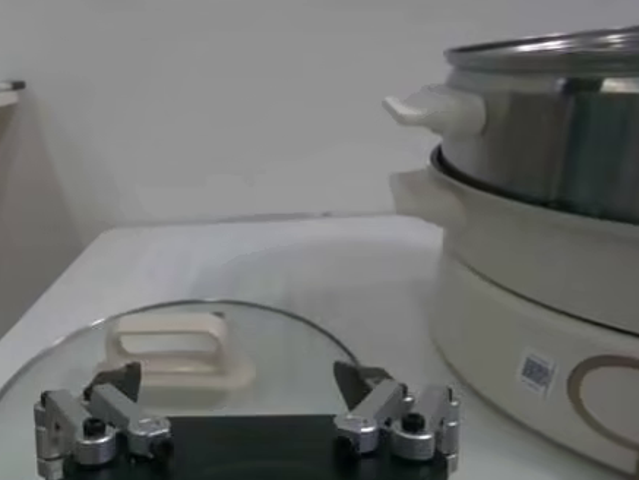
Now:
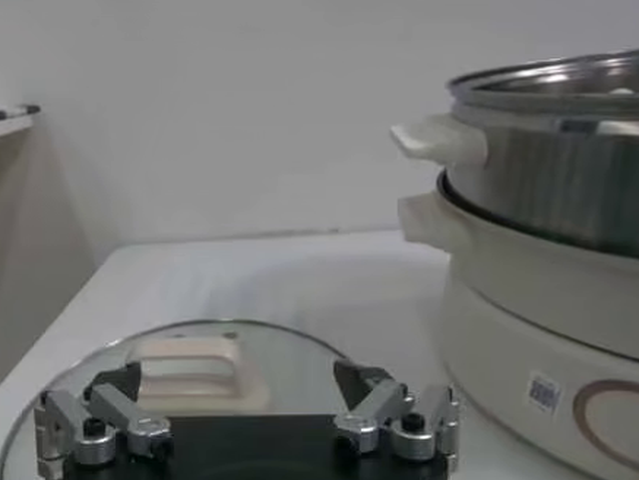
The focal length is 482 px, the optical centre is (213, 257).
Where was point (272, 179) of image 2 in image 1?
[264, 161]
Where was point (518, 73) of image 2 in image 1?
[517, 48]
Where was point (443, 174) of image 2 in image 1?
[438, 150]
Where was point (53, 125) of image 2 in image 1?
[39, 102]
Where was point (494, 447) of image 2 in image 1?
[485, 427]
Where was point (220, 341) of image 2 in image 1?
[205, 318]
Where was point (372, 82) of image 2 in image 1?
[367, 62]
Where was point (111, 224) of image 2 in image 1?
[99, 205]
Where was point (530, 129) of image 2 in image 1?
[530, 91]
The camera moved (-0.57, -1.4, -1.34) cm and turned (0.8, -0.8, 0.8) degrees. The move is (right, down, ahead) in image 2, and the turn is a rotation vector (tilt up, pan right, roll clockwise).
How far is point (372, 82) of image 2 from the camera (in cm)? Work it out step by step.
Same point in image 1: (367, 62)
Lens distortion: small
Corrected for the turn = (367, 62) rotated by (-0.8, 0.8, -0.8) degrees = (371, 67)
Parallax in y = 67 − 82 = -15 px
Pixels from centre = 67 − 257 = -190 px
Depth = (focal length × move down − pixels from centre × move ahead) / parallax = (482 × (-1.4) − (-190) × (-1.34)) / (-15) = (-674.8 − 254.6) / (-15) = -929.4 / (-15) = 62.0 cm
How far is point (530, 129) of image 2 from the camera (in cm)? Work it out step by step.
Same point in image 1: (530, 91)
Lens distortion: small
Corrected for the turn = (530, 91) rotated by (-0.8, 0.8, -0.8) degrees = (536, 93)
Parallax in y = 93 − 129 = -36 px
Pixels from centre = 93 − 257 = -164 px
Depth = (focal length × move down − pixels from centre × move ahead) / parallax = (482 × (-1.4) − (-164) × (-1.34)) / (-36) = (-674.8 − 219.76) / (-36) = -894.56 / (-36) = 24.8 cm
